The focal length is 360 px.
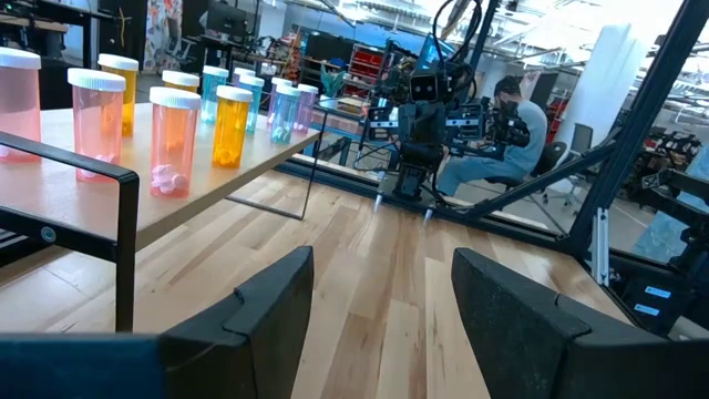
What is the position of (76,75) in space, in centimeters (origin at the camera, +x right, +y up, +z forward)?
(-15.1, 6.8, 19.1)

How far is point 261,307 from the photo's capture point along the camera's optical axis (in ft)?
0.220

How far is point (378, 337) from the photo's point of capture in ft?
1.213

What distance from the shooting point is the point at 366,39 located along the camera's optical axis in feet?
12.820

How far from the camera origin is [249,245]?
0.477 m

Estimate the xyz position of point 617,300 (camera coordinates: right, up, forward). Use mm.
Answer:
(430, -162, 585)

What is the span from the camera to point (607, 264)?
663 millimetres

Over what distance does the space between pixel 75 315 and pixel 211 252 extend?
6.09 inches

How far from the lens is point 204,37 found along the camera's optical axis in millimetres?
4112

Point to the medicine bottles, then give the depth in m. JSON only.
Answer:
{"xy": [173, 137], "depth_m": 0.204}

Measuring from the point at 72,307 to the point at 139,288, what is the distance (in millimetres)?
54

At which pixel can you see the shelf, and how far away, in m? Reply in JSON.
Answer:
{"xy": [67, 205], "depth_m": 0.187}

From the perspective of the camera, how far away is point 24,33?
2.887 metres

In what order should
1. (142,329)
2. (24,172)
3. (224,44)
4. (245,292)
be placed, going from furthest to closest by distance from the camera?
1. (224,44)
2. (142,329)
3. (24,172)
4. (245,292)

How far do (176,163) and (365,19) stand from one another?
4.131m

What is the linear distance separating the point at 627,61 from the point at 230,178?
466.4 centimetres

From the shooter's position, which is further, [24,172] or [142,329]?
[142,329]

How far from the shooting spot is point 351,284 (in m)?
0.450

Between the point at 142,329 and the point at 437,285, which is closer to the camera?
the point at 142,329
